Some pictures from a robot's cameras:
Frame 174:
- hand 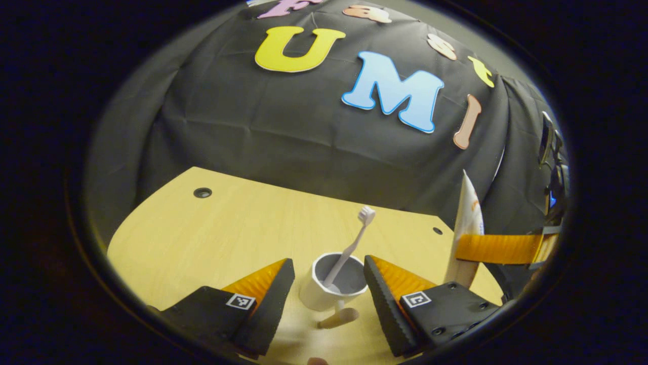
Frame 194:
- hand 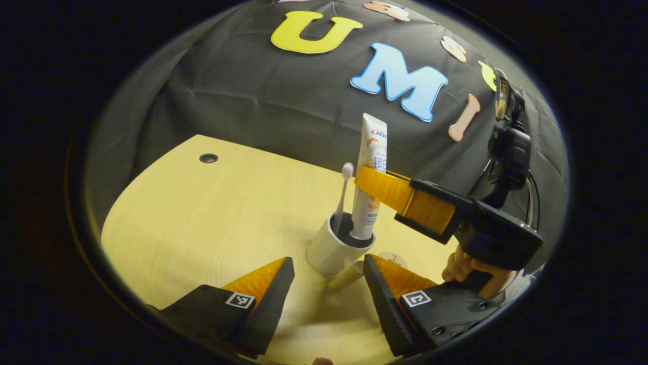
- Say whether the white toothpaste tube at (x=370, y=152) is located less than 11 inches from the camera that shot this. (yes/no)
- yes
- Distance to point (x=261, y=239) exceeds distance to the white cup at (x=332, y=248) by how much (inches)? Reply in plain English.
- Close to 2.1 inches.
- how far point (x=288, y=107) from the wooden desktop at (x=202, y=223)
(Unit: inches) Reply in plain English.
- It's about 19.9 inches.
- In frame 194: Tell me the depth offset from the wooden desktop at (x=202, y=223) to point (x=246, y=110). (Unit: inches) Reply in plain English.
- Close to 10.5 inches.
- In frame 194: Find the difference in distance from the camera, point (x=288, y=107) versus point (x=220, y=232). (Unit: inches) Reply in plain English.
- Close to 10.8 inches.
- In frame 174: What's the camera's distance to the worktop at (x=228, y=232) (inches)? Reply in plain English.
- Roughly 11.8 inches.
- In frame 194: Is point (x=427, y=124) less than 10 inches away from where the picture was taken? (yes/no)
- no
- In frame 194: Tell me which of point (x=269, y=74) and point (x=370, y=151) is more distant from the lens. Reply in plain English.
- Point (x=269, y=74) is further.
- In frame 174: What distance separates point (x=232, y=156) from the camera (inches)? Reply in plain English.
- Approximately 21.7 inches.
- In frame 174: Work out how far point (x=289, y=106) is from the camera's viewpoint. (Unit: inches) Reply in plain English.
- Around 18.8 inches.
